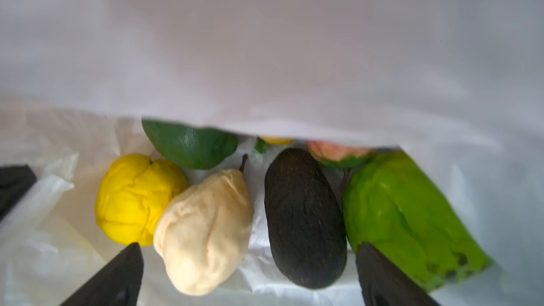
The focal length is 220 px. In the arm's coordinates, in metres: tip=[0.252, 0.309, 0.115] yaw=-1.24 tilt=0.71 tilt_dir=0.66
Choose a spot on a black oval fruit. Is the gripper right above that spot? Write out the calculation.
Black oval fruit: at (305, 220)
Spot straight below the gripper: (273, 230)
Offset right in the image ≈ 0.020 m
Offset up in the image ≈ 0.007 m
Image right, in the arm's axes = (cos(yaw), sin(yaw)) = (cos(-1.24), sin(-1.24)) = (0.325, -0.946)
Image up, in the arm's axes = (-sin(yaw), cos(yaw)) = (0.946, 0.325)
Move = offset right · image right + offset up · image up = 0.020 · (0.325, -0.946) + 0.007 · (0.946, 0.325) = (0.013, -0.017) m
Target = tip + move = (0.252, 0.309) + (0.013, -0.017) = (0.265, 0.292) m
Length of the move = √(0.013² + (-0.017)²) = 0.021 m
Lined up (within 0.02 m)? 0.021 ≥ 0.02, so no
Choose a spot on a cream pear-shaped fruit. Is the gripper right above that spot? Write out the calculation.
Cream pear-shaped fruit: at (205, 233)
Spot straight below the gripper: (273, 230)
Offset right in the image ≈ -0.040 m
Offset up in the image ≈ -0.001 m
Image right, in the arm's axes = (cos(yaw), sin(yaw)) = (cos(-1.24), sin(-1.24)) = (0.325, -0.946)
Image up, in the arm's axes = (-sin(yaw), cos(yaw)) = (0.946, 0.325)
Move = offset right · image right + offset up · image up = -0.040 · (0.325, -0.946) + (-0.001) · (0.946, 0.325) = (-0.014, 0.038) m
Target = tip + move = (0.252, 0.309) + (-0.014, 0.038) = (0.238, 0.347) m
Length of the move = √((-0.014)² + 0.038²) = 0.040 m
Lined up (within 0.02 m)? 0.040 ≥ 0.02, so no
